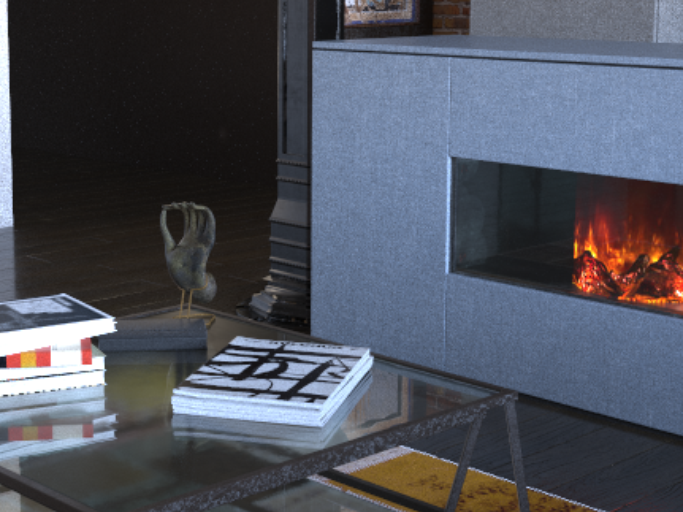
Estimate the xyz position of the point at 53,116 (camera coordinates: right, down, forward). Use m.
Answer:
(-1.67, -0.81, 8.01)

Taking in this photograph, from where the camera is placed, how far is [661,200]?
315 cm

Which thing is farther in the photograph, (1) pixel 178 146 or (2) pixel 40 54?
(2) pixel 40 54

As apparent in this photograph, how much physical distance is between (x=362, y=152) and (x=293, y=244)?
0.55 metres

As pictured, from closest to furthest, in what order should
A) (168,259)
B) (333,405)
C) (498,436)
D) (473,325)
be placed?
(333,405)
(168,259)
(498,436)
(473,325)

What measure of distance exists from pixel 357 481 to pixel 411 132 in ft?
4.91

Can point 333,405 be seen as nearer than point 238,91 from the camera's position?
Yes

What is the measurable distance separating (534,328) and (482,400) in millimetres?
1369

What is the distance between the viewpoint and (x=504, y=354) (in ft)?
11.5

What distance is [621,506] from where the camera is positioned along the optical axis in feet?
9.19

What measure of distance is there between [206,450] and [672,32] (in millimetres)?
4383

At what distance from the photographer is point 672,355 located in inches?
125

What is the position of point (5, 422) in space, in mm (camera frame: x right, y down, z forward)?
(-467, 232, 1939)

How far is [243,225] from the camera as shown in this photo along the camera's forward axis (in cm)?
575

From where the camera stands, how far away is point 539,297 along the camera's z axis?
340 centimetres

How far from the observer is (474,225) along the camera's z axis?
3.53 m

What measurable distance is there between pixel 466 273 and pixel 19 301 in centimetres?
157

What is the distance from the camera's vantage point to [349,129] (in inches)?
148

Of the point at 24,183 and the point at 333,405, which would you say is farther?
the point at 24,183

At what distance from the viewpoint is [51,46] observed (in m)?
7.93

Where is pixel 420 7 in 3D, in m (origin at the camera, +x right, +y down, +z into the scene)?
(0.41, -1.29, 7.30)

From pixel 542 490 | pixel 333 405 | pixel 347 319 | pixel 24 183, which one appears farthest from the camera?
pixel 24 183

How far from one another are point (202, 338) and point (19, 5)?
6.22 meters
